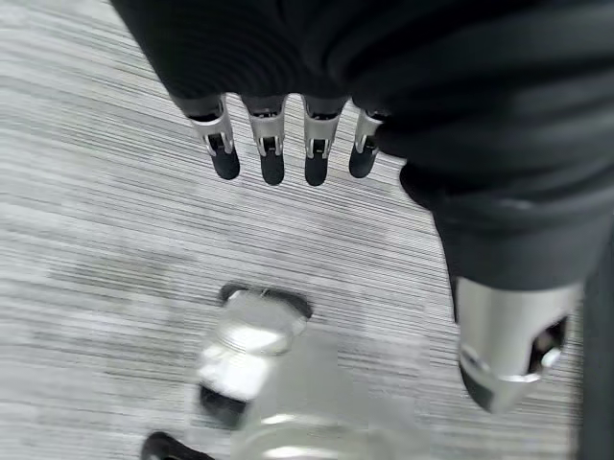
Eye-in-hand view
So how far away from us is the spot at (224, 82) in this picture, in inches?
3.3
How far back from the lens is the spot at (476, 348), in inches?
2.5
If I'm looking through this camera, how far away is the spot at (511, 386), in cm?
6.1
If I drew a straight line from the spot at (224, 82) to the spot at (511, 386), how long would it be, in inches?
4.0
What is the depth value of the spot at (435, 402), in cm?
67.6
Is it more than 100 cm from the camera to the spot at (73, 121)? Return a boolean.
False
